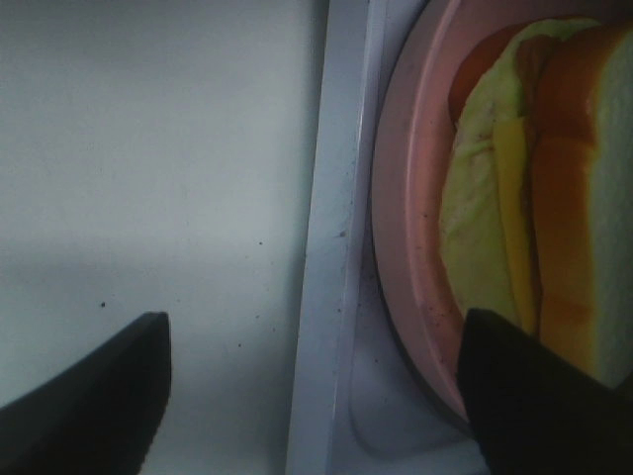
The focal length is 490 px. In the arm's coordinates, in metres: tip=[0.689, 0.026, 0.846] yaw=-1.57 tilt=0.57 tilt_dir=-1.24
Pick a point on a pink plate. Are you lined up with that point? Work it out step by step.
Pink plate: pixel (405, 248)
Going straight down, the gripper lands at: (189, 258)
Error right in the picture ≈ 0.051 m
Error up in the picture ≈ 0.013 m
Picture right, in the arm's axes = (cos(yaw), sin(yaw)) = (cos(-1.57), sin(-1.57)) = (0.001, -1.000)
Picture up, in the arm's axes = (-sin(yaw), cos(yaw)) = (1.000, 0.001)
Move = error right × picture right + error up × picture up = 0.051 × (0.001, -1.000) + 0.013 × (1.000, 0.001) = (0.013, -0.051) m
New position = tip + move = (0.689, 0.026) + (0.013, -0.051) = (0.702, -0.025) m
Length of the move = √(0.013² + (-0.051)²) = 0.053 m
Lined up (within 0.02 m)? 0.053 ≥ 0.02, so no
